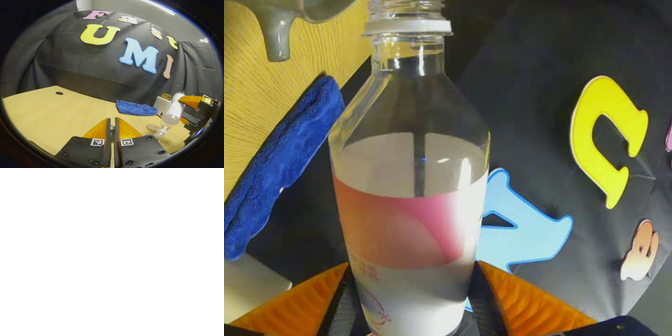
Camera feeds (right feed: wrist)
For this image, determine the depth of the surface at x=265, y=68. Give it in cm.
22.2 cm.

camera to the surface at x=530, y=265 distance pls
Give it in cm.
I'd say 71.4 cm.

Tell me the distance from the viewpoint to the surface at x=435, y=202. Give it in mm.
93 mm or so.

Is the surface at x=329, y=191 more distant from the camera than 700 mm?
No

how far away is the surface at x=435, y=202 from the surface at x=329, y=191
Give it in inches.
Best guess: 20.7 in.

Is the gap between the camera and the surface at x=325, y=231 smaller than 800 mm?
Yes

